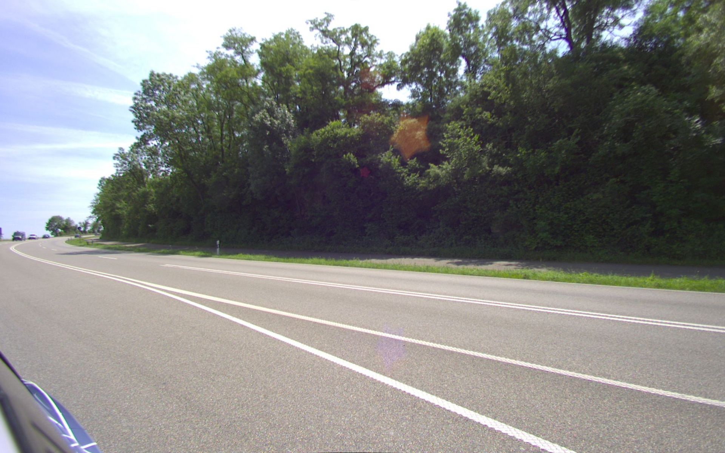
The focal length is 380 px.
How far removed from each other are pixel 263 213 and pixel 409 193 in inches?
627

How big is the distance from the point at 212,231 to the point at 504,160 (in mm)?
31454

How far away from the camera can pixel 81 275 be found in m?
14.4

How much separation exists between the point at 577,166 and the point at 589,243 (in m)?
3.75

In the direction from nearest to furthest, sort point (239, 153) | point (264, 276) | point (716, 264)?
1. point (264, 276)
2. point (716, 264)
3. point (239, 153)

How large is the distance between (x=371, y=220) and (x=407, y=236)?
366cm

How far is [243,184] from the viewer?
34543 mm

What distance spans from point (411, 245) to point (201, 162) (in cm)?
3054

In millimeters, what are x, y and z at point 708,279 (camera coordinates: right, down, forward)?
(9774, 1479, 10477)

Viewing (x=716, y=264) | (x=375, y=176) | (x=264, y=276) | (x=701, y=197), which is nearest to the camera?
(x=264, y=276)

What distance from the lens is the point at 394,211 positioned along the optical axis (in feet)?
79.4

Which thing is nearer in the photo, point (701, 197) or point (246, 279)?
point (246, 279)

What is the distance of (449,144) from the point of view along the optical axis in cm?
2067

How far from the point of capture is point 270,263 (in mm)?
18352

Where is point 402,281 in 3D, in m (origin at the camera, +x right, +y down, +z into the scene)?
(1.30, 1.54, 10.67)

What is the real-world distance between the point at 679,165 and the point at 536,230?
593cm

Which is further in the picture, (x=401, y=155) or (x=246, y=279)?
(x=401, y=155)

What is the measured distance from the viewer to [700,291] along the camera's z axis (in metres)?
8.23

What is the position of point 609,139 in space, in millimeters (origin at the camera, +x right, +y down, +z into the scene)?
(11403, -3741, 16996)

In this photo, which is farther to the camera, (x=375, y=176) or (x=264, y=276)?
(x=375, y=176)

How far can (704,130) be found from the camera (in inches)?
567

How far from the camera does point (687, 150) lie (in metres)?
15.0

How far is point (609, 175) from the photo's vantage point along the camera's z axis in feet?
53.5
